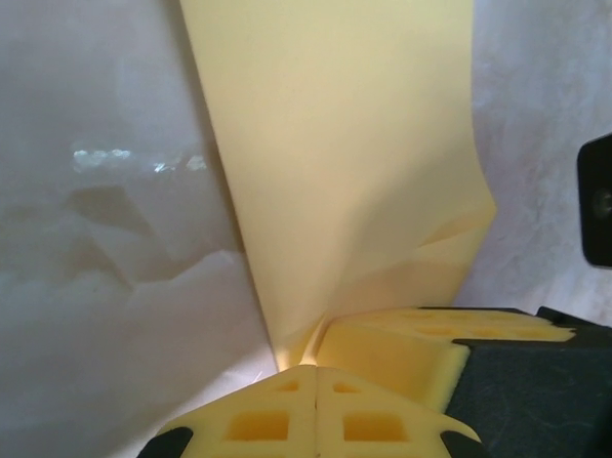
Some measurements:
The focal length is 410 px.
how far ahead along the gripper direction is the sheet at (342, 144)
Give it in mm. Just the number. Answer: 34
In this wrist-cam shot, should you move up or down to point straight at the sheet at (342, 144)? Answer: up
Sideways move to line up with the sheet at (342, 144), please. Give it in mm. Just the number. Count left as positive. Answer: -6
